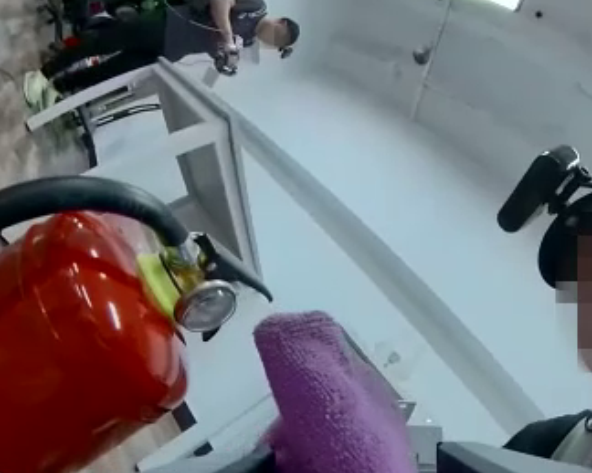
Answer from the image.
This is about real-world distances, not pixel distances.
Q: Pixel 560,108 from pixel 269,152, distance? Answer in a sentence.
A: The distance separating pixel 560,108 and pixel 269,152 is roughly 2.41 m.
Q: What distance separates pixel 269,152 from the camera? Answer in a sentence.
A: Pixel 269,152 lies at roughly 2.40 m from the camera.
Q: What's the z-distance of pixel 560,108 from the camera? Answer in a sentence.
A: The range from the camera to pixel 560,108 is 1.64 m.
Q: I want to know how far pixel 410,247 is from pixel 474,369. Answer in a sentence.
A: The vector from pixel 410,247 to pixel 474,369 has a length of 0.80 m.
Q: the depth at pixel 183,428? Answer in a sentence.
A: The z-distance from the camera to pixel 183,428 is 1.01 m.
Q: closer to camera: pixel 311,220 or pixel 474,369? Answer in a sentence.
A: Measured from the camera, the closer of pixel 311,220 and pixel 474,369 is pixel 474,369.
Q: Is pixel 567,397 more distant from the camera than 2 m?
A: nope
